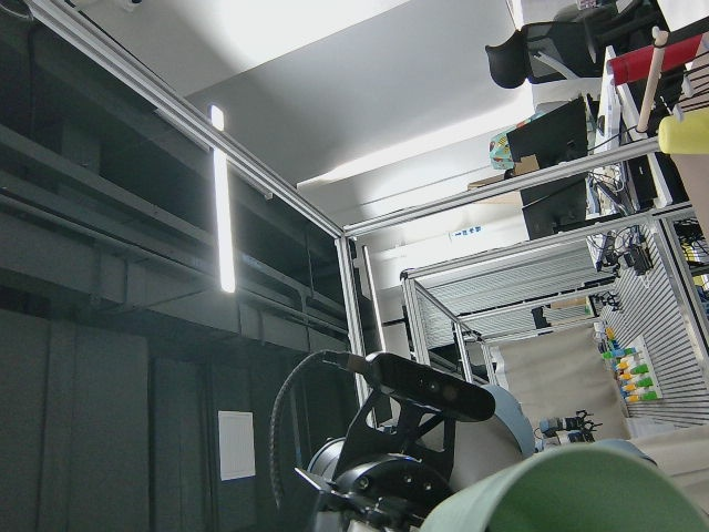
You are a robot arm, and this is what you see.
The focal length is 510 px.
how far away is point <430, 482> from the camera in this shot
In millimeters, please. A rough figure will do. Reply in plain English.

Point <430, 482> sits about 304 millimeters away.

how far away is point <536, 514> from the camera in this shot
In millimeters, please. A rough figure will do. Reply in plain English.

Point <536, 514> sits about 210 millimeters away.

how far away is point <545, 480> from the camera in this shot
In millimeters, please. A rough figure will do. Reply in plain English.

Point <545, 480> sits about 195 millimeters away.

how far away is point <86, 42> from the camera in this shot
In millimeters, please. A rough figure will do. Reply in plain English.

Point <86, 42> sits about 691 millimeters away.

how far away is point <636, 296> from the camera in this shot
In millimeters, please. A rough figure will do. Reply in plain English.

Point <636, 296> sits about 2335 millimeters away.

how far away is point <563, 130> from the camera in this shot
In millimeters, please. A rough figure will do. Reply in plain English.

Point <563, 130> sits about 2080 millimeters away.

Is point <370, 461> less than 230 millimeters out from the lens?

no

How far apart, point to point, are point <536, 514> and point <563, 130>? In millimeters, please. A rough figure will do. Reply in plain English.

About 2126 millimeters.

